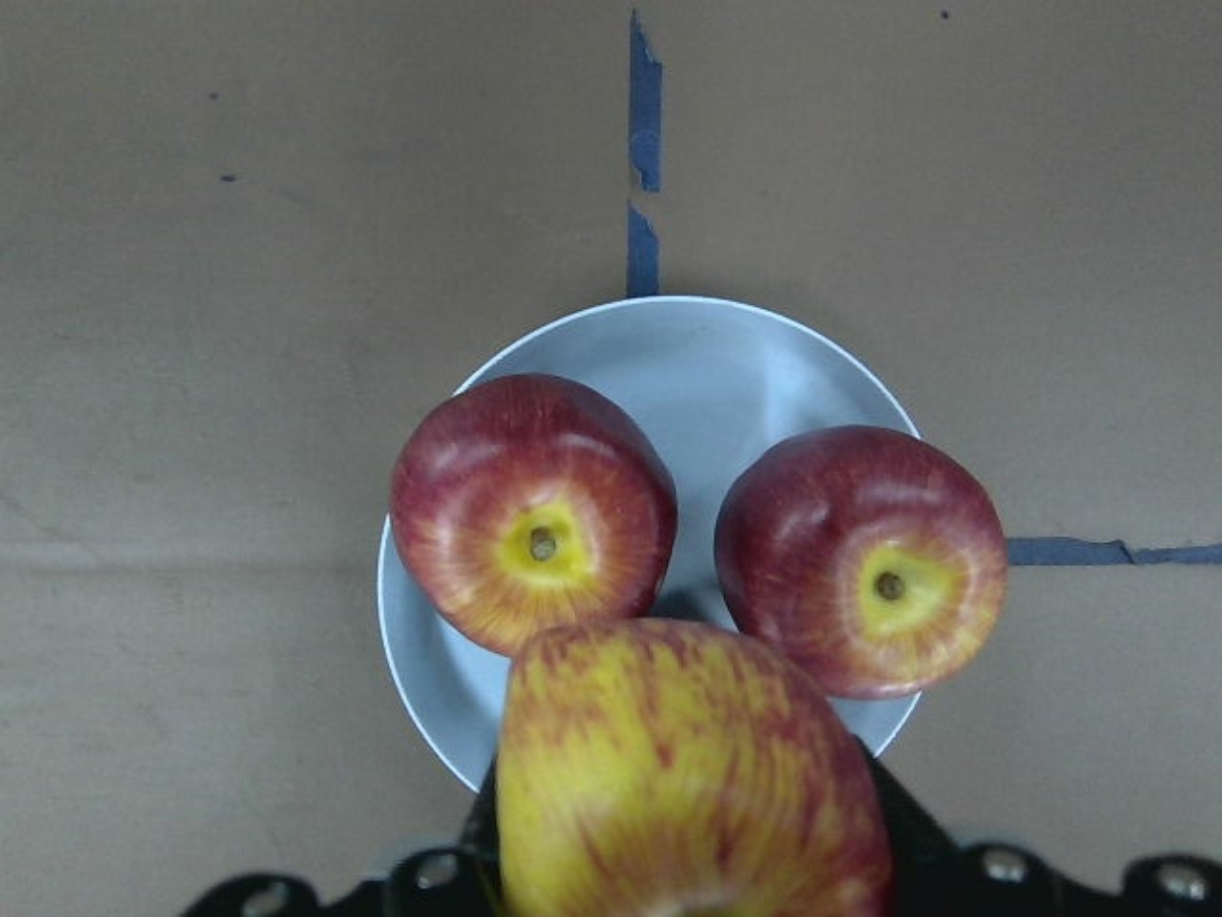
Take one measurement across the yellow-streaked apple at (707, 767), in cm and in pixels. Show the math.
Actual span: about 4.9 cm
Opposite edges: (497, 767), (867, 767)
Apparent span = 867 - 497 = 370 px
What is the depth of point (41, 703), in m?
0.292
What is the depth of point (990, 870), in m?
0.109
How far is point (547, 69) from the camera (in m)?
0.268
